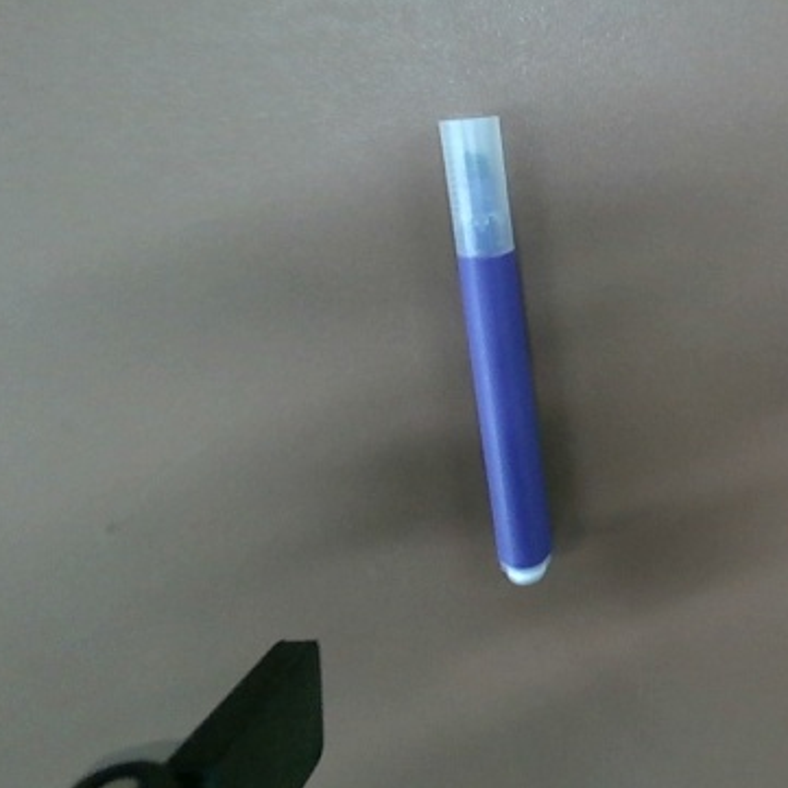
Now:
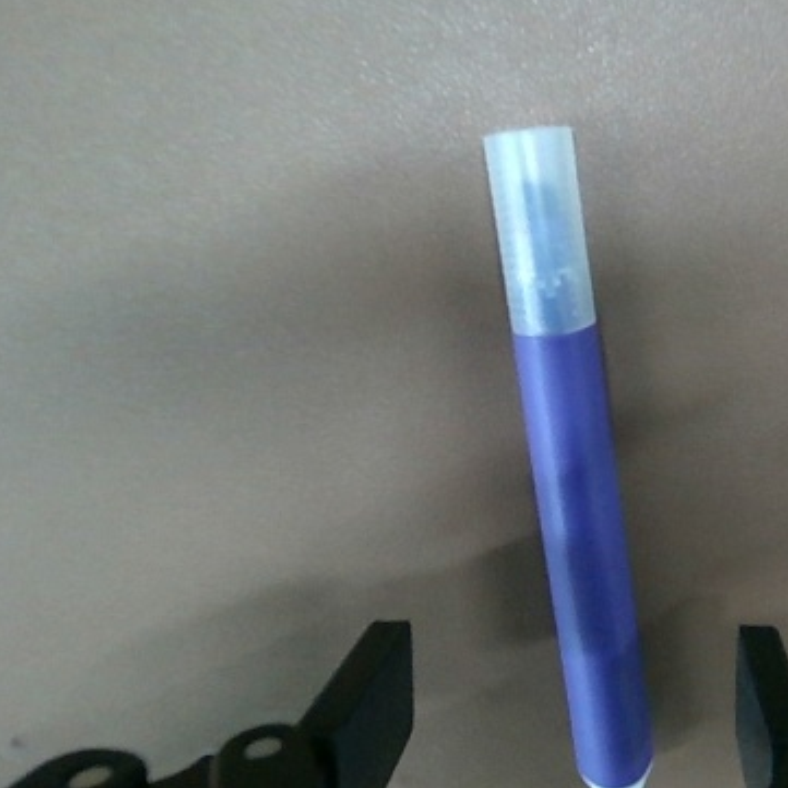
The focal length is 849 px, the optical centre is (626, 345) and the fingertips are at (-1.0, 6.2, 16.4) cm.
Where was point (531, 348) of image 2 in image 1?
[469, 266]
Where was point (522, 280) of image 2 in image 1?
[463, 219]
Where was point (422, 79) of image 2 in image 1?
[397, 78]
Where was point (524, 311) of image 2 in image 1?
[465, 240]
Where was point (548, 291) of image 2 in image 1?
[481, 227]
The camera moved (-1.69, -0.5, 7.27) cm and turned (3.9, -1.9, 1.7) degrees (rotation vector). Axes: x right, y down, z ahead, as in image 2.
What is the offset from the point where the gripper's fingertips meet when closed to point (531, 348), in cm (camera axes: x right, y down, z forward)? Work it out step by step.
In image 1: (469, 266)
Lens distortion: small
Without the rotation = (469, 266) rotated by (-3.9, 1.9, -1.7) degrees = (497, 329)
Shift in x = 497 - 531 = -34 px
Pixels from centre = 497 - 626 = -129 px
Depth = (focal length * move right - pixels from centre * move ahead) / shift = (849 * (-1.69) - (-129) * 7.27) / (-34) = (-1434.81 - (-937.83)) / (-34) = -496.98 / (-34) = 14.6 cm
Right of the camera = (x - centre x) * depth / focal length = (531 - 626) * 14.6 / 849 = -1.6 cm
Down from the camera = (y - centre y) * depth / focal length = (348 - 345) * 14.6 / 849 = 0.1 cm
From the fingertips = (right, down, depth) - fingertips = (-1.6, 0.1, 14.6) - (-1.0, 6.2, 16.4) = (-0.6, -6.1, -1.8) cm
If I closed now, would that point be between the fingertips? no
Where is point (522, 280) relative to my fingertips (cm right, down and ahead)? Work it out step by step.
In image 1: (463, 219)
Lens distortion: small
Without the rotation = (463, 219) rotated by (-3.9, 1.9, -1.7) degrees = (490, 283)
Shift in x = 490 - 522 = -32 px
Pixels from centre = 490 - 626 = -136 px
Depth = (focal length * move right - pixels from centre * move ahead) / shift = (849 * (-1.69) - (-136) * 7.27) / (-32) = (-1434.81 - (-988.72)) / (-32) = -446.09 / (-32) = 13.9 cm
Right of the camera = (x - centre x) * depth / focal length = (522 - 626) * 13.9 / 849 = -1.7 cm
Down from the camera = (y - centre y) * depth / focal length = (280 - 345) * 13.9 / 849 = -1.1 cm
From the fingertips = (right, down, depth) - fingertips = (-1.7, -1.1, 13.9) - (-1.0, 6.2, 16.4) = (-0.7, -7.3, -2.5) cm
If I closed now, would that point be between the fingertips? no
